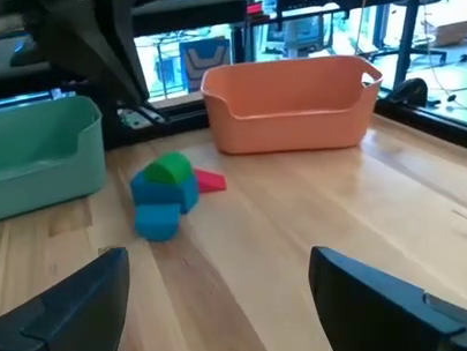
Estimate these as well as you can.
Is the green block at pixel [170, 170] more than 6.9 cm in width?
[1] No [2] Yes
1
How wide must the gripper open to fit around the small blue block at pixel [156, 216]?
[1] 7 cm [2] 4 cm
2
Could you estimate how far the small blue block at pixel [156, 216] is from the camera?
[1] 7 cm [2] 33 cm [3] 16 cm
2
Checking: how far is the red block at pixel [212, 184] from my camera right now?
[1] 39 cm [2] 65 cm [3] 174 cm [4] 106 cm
1
